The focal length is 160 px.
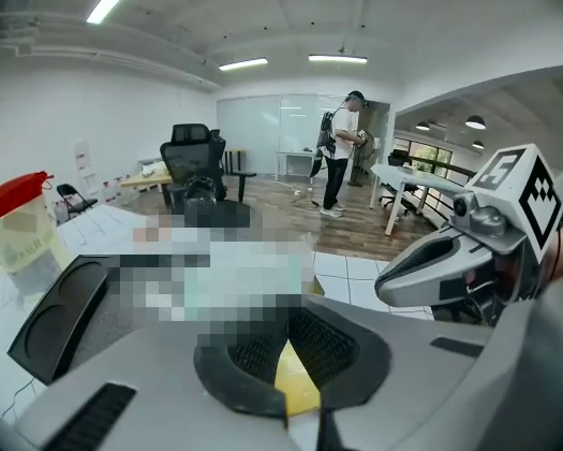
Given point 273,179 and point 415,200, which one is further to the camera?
point 273,179

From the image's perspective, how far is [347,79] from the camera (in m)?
3.124

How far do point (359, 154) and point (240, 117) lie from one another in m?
3.693

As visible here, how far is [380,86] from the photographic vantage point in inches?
117.29

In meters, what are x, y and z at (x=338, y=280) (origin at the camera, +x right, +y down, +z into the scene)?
(0.104, 0.103, 0.282)

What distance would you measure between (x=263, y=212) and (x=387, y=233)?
1.677 m

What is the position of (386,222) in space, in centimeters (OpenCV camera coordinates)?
(154.7, -2.2, 213.0)

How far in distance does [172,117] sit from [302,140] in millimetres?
3536

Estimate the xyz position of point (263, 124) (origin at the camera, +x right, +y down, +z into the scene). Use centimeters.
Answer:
(-54.9, -295.1, 418.9)

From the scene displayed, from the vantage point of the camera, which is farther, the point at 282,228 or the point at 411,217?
the point at 411,217

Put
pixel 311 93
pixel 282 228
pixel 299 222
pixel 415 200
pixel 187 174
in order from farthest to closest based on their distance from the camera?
pixel 311 93 > pixel 415 200 > pixel 299 222 > pixel 282 228 > pixel 187 174

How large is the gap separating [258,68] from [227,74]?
1045 millimetres

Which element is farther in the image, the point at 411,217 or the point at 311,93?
the point at 311,93

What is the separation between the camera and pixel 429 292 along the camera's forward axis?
95 mm

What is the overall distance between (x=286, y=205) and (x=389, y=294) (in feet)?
8.250

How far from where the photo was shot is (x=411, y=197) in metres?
2.810

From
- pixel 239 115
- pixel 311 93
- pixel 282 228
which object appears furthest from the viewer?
pixel 239 115

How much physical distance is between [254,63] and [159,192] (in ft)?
13.520

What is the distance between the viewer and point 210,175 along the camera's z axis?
4.401ft

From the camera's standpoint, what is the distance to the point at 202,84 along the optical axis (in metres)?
3.447

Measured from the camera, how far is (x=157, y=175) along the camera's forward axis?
1212 millimetres

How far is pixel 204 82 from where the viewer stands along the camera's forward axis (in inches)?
128.33

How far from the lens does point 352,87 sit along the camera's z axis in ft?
10.505
